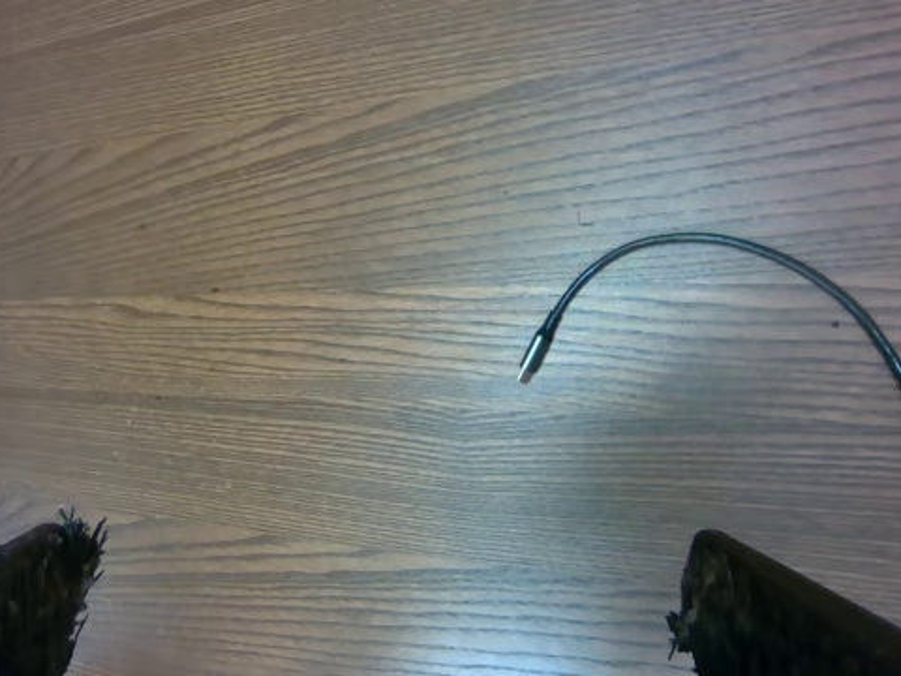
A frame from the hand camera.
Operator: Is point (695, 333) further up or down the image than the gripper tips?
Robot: Point (695, 333) is further up in the image.
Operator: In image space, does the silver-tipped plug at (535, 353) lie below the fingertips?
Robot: No.
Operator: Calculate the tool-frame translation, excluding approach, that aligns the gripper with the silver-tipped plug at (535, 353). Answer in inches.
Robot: The gripper should go 3.2 inches right and 3.2 inches down.
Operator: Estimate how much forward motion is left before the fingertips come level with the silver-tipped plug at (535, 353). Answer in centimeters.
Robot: I'd say 24.0 centimeters.
